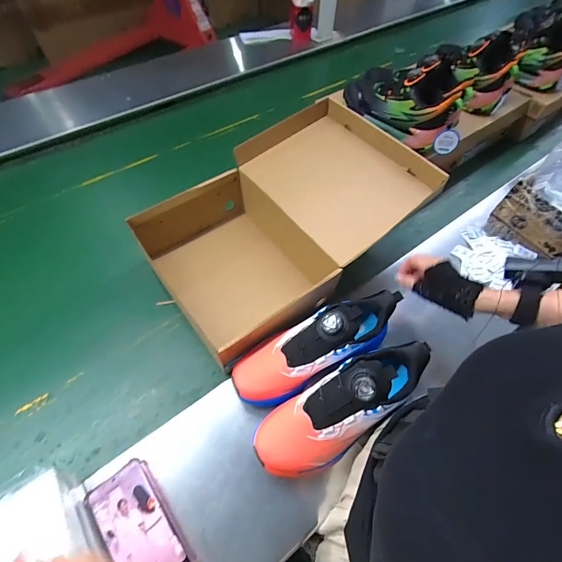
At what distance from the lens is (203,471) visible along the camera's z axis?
44.7cm

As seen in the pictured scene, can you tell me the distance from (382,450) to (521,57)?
940mm

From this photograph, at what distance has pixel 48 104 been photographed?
834 millimetres

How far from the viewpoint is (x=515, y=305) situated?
1.411ft

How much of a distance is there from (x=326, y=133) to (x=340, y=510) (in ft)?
2.20

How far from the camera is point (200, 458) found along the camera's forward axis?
18.08 inches

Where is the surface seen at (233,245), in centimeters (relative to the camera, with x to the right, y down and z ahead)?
(-10.5, -7.8, 69.0)

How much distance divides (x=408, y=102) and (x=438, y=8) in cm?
118.6

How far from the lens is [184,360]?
1.838 feet

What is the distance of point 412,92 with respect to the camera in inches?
24.74

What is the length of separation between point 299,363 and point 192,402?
20.6 centimetres

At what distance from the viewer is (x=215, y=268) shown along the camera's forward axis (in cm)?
67.9

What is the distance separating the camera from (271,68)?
1.01 m

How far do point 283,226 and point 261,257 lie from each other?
0.13 meters

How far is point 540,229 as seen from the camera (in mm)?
657

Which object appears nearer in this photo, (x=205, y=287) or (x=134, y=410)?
(x=134, y=410)

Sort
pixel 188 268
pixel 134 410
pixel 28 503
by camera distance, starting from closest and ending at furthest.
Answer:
pixel 28 503 < pixel 134 410 < pixel 188 268

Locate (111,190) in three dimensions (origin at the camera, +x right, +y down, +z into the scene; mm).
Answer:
(-440, -234, 817)

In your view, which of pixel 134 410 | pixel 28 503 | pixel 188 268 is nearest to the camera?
pixel 28 503

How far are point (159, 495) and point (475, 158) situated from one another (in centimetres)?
106.1

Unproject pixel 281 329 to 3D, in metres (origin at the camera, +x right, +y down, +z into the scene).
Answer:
(0.001, 0.081, 0.527)

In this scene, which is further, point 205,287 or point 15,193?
point 15,193

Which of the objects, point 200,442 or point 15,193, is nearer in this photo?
point 200,442
